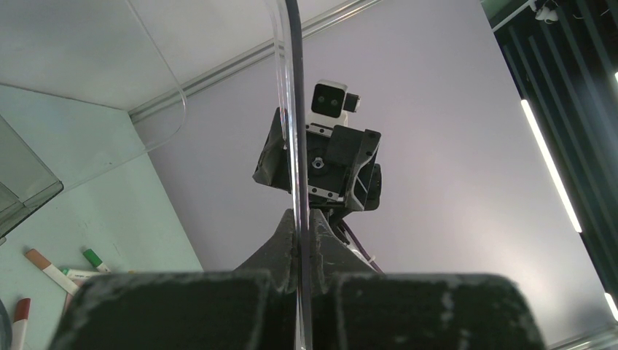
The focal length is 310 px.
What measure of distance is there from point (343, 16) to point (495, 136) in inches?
19.39

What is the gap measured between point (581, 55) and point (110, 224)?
228.9 cm

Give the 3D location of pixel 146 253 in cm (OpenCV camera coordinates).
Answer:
(-33.6, 15.8, 63.7)

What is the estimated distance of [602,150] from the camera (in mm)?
1825

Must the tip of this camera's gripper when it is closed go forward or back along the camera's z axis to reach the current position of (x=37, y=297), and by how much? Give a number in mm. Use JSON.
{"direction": "forward", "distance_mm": 257}

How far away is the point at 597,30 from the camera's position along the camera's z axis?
159.6 cm

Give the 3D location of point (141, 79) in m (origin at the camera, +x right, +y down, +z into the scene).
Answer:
(-0.371, -0.212, 0.681)

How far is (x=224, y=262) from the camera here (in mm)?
862

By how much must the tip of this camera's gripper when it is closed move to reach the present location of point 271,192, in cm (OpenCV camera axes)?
(-10.3, 2.7, 69.2)

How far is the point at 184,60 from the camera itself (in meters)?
0.693

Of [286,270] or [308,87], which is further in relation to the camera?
[308,87]

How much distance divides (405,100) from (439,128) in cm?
11.3

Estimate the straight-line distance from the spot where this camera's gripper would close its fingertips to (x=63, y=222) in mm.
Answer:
518

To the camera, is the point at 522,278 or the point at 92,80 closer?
the point at 92,80

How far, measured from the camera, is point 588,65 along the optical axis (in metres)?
1.695

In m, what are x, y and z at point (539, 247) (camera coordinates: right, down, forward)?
(0.599, 0.187, 0.811)

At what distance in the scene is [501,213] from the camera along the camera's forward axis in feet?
2.655

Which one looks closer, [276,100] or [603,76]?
[276,100]

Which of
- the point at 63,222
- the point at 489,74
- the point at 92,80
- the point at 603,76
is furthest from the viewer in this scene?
the point at 603,76

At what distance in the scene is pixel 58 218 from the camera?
484mm

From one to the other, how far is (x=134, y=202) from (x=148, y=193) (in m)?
0.061

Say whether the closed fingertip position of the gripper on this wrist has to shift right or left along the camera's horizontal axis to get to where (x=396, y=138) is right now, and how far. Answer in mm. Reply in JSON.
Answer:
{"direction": "right", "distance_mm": 223}

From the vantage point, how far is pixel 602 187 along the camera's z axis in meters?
1.916

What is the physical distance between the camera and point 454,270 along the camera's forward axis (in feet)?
2.716

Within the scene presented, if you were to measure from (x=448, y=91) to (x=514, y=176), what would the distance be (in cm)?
27.8

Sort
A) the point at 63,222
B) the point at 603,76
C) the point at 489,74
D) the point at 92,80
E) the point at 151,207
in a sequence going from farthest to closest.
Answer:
1. the point at 603,76
2. the point at 489,74
3. the point at 151,207
4. the point at 92,80
5. the point at 63,222
